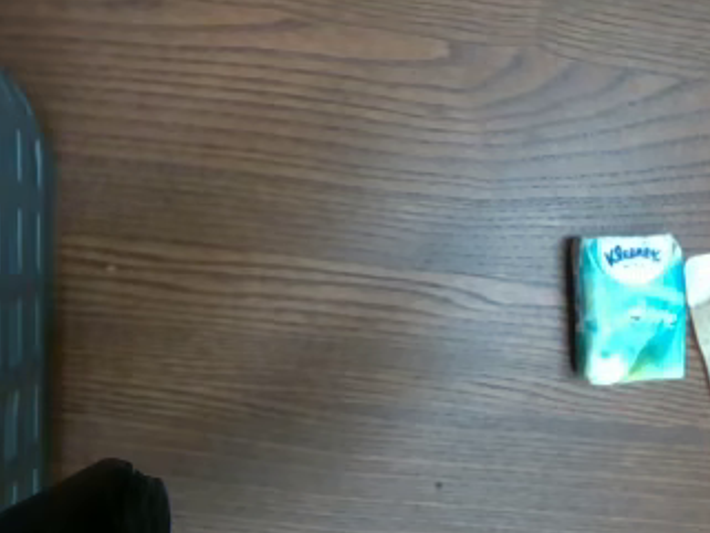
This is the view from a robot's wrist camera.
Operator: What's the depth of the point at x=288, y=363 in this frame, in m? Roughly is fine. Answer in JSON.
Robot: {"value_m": 0.38}
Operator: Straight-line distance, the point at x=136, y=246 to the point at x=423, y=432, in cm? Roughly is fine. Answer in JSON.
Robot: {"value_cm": 17}
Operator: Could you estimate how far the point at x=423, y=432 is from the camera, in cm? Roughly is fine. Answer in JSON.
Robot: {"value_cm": 38}
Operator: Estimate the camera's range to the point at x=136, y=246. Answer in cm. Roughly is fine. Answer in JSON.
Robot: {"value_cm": 38}
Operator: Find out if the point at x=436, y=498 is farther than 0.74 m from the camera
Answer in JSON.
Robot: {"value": false}
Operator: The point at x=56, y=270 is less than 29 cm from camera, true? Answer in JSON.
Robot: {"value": false}
